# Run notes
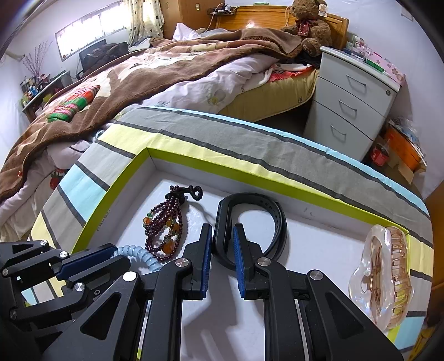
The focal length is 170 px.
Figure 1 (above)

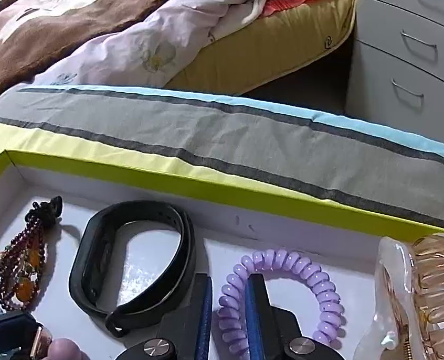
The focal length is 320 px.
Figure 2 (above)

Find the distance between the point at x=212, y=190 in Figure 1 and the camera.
15.2 cm

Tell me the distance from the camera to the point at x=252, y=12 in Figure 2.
64.4 cm

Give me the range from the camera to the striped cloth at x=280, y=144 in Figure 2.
19.2 cm

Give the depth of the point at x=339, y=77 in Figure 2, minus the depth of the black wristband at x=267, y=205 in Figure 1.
82.2 cm

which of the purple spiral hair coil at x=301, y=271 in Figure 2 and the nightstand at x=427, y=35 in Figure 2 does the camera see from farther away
the nightstand

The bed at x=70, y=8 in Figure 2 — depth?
71.0 cm

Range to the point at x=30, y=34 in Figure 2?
54.3 cm

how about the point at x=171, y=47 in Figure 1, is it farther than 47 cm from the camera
yes

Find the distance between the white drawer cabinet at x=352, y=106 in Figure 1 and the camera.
53.0 cm

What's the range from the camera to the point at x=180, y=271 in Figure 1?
6.8 cm

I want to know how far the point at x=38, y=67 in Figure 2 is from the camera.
45.5 cm

